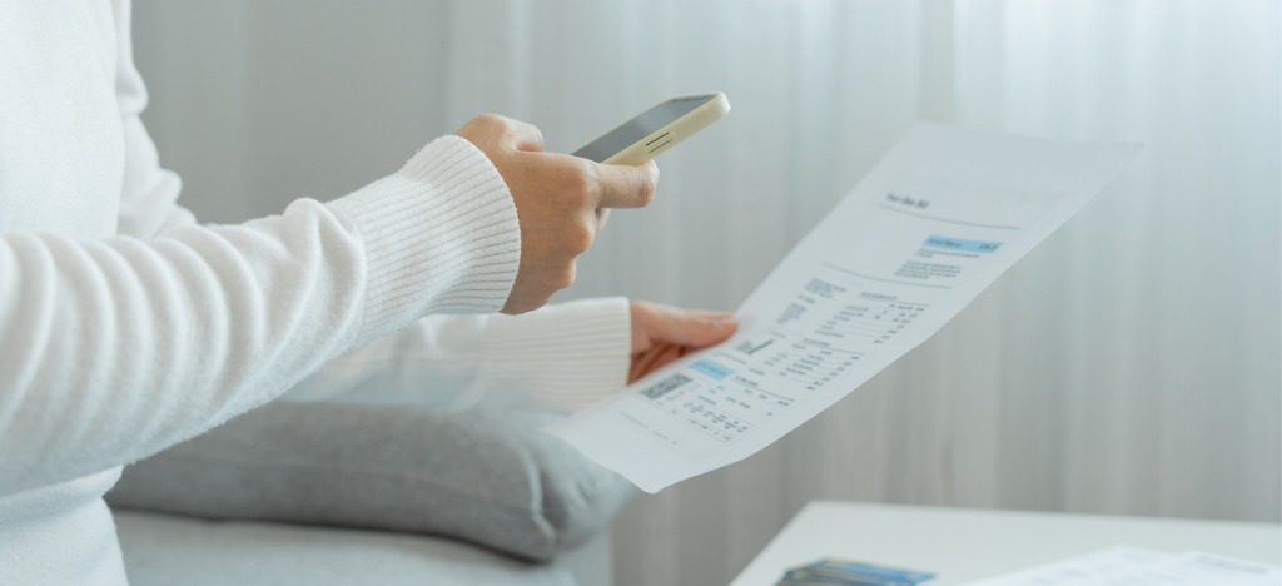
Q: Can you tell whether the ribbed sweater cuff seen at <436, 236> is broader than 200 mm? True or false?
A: false
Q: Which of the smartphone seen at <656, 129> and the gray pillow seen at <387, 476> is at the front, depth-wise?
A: smartphone
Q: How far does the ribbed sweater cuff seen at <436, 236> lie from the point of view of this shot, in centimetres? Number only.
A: 76.1
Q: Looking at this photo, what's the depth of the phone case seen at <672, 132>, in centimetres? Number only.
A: 85.4
